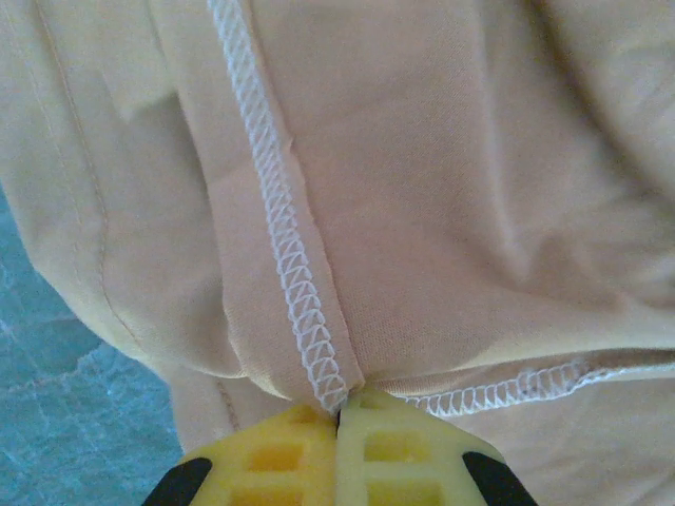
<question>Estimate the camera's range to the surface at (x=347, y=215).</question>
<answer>3.6 inches.</answer>
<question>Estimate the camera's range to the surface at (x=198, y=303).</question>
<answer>3.7 inches.</answer>
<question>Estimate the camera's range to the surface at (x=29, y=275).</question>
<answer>4.1 inches.</answer>
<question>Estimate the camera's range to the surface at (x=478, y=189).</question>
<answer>3.7 inches.</answer>
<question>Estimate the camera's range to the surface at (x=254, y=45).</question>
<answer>3.4 inches.</answer>
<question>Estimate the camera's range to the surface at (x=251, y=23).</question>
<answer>3.3 inches.</answer>
